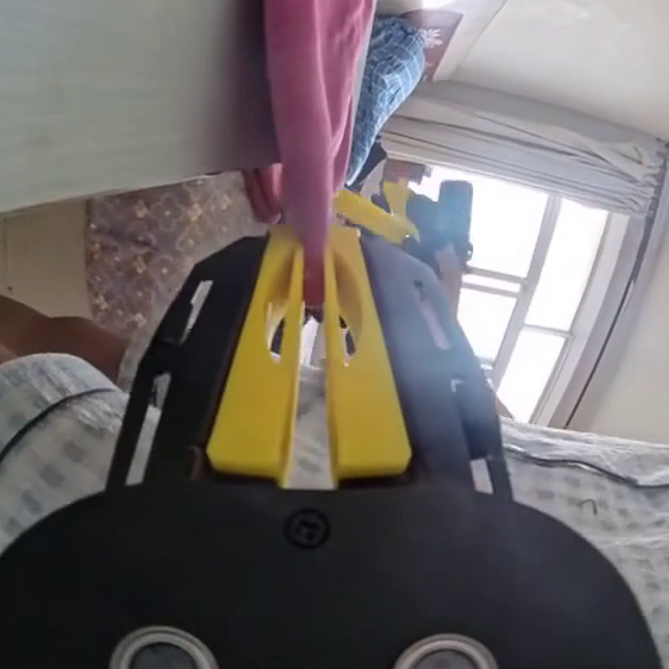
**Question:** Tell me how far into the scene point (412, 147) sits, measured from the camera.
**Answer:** It's 292.7cm away.

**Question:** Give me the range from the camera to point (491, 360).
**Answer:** It's roughly 418.7cm from the lens.

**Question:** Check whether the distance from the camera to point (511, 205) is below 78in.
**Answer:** no

